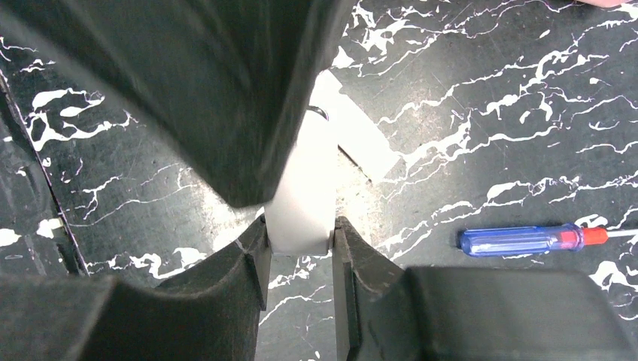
wondering how long the blue handle at (517, 241) is
a. 0.159 metres
b. 0.062 metres
c. 0.039 metres
d. 0.099 metres
=> d
Determine whether the blue handle at (517, 241) is wider than 0.035 metres.
a. No
b. Yes
=> a
